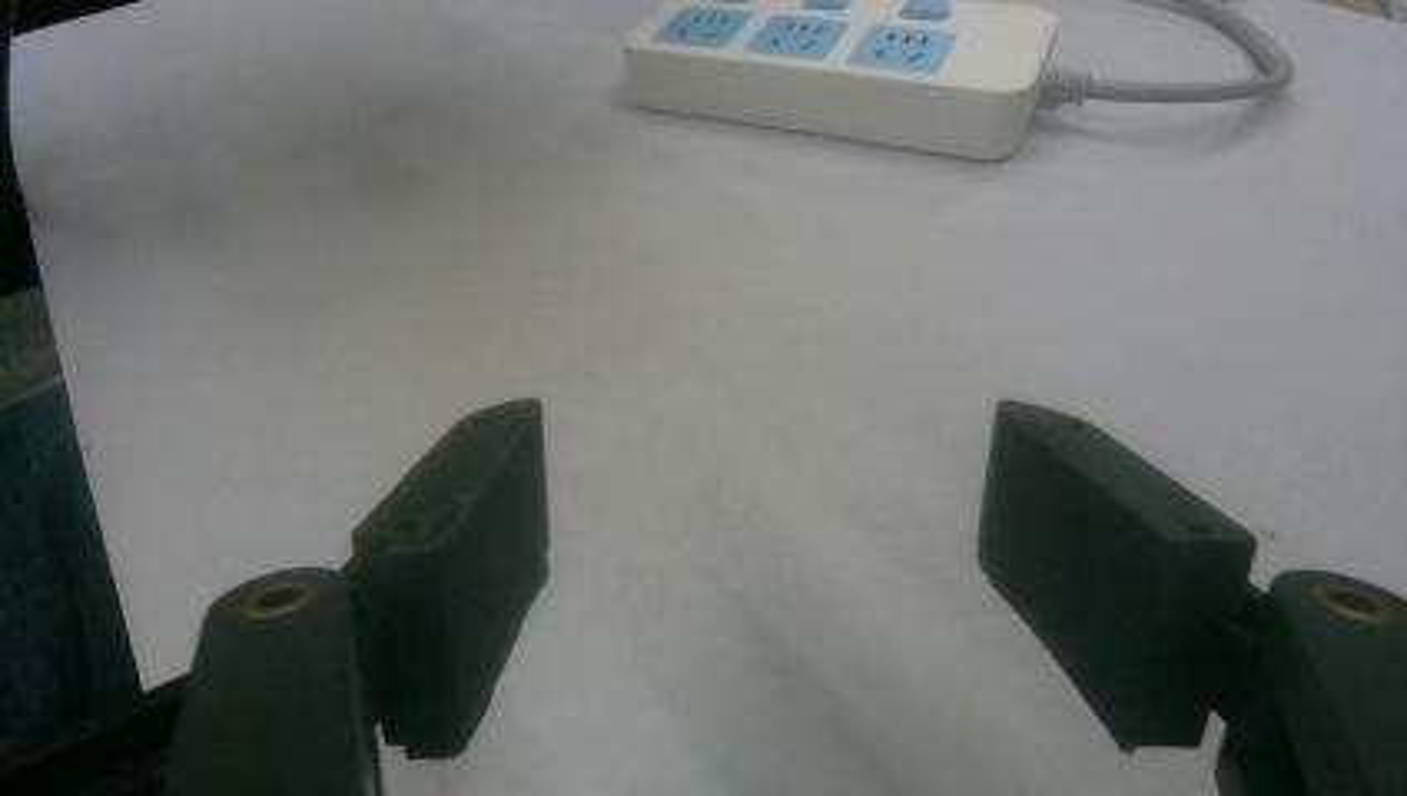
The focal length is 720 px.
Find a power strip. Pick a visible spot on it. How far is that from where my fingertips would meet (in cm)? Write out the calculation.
Where the fingertips would meet: at (759, 439), depth ≈ 11.2 cm
Power strip: at (900, 74), depth ≈ 26.2 cm
Ahead = object depth - fingertip depth = 26.2 - 11.2 = 15.0 cm
Right of the fingertips ≈ 6.3 cm
Down from the fingertips ≈ -12.4 cm
Distance = √(ahead² + right² + down²) = √(15.0² + 6.3² + (-12.4)²) = 20.5 cm
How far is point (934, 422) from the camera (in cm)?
19.9
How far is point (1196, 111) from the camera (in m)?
0.28
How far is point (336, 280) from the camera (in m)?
0.26
